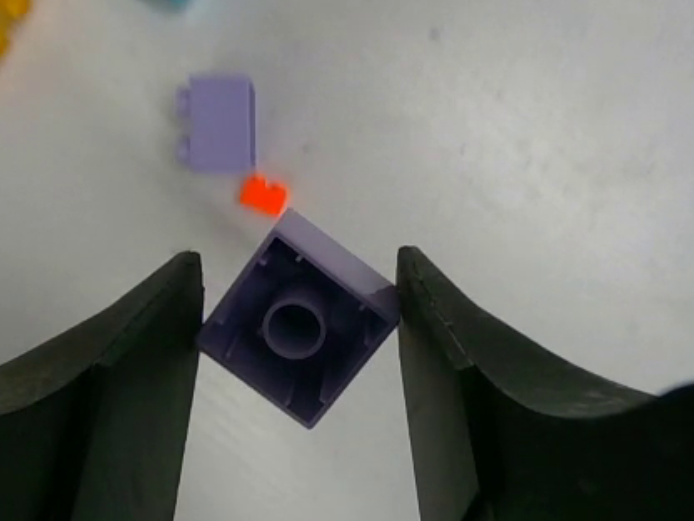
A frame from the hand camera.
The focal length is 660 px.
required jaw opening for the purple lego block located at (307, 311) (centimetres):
3.0
